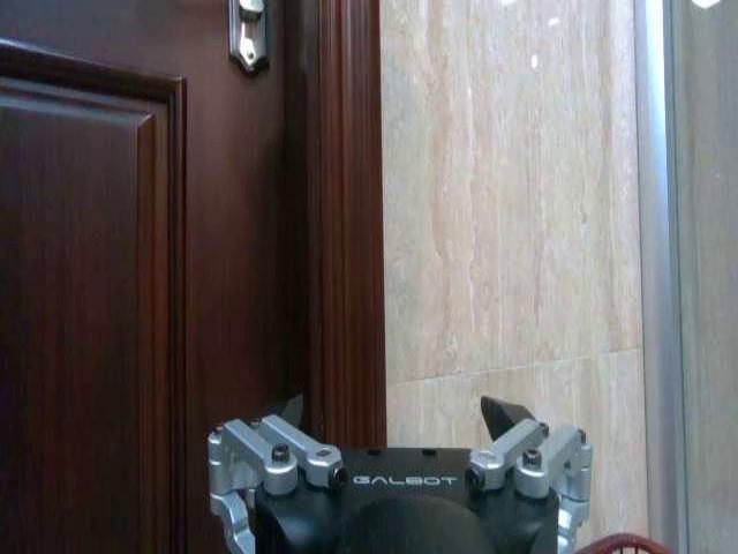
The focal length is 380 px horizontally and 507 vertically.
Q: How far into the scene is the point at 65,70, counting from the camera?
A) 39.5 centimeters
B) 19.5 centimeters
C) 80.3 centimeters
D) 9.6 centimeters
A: A) 39.5 centimeters
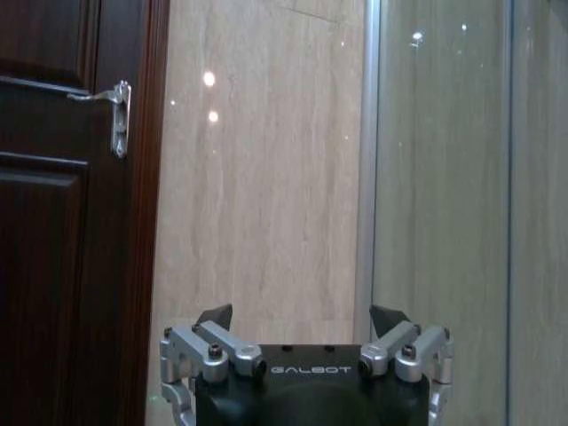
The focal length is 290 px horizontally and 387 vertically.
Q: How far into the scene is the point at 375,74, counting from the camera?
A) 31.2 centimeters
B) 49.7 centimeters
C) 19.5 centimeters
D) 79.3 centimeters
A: D) 79.3 centimeters
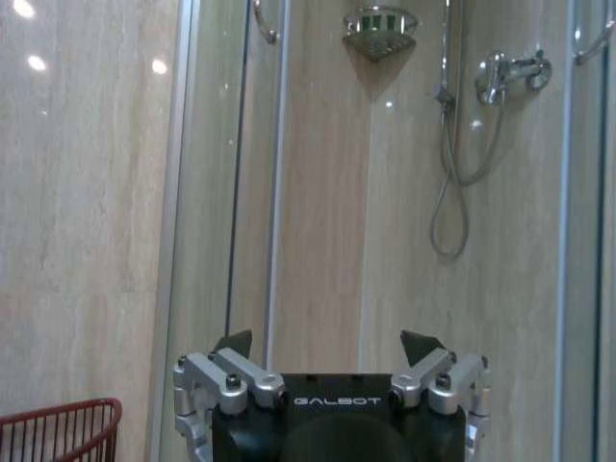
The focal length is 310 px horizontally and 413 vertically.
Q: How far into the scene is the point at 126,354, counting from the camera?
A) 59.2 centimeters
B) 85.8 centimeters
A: B) 85.8 centimeters
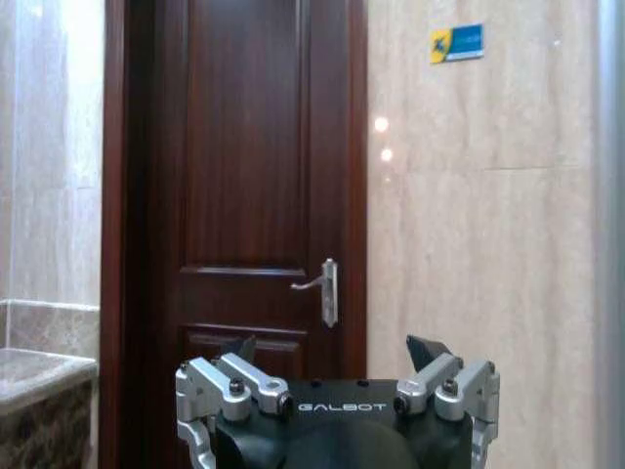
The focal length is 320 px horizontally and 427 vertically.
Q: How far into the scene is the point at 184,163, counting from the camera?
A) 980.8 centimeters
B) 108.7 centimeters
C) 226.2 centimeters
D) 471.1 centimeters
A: B) 108.7 centimeters
